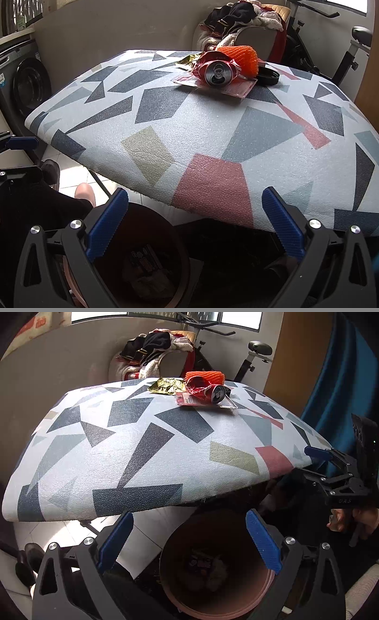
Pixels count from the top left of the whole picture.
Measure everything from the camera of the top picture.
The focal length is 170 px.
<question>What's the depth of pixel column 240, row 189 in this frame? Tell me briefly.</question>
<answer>The distance between the lens and pixel column 240, row 189 is 163 mm.</answer>
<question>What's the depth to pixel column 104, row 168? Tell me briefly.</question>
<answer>The range from the camera to pixel column 104, row 168 is 199 mm.</answer>
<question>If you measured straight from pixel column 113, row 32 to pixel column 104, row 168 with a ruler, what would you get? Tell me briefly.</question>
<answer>Straight-line distance, pixel column 113, row 32 to pixel column 104, row 168: 1282 mm.</answer>
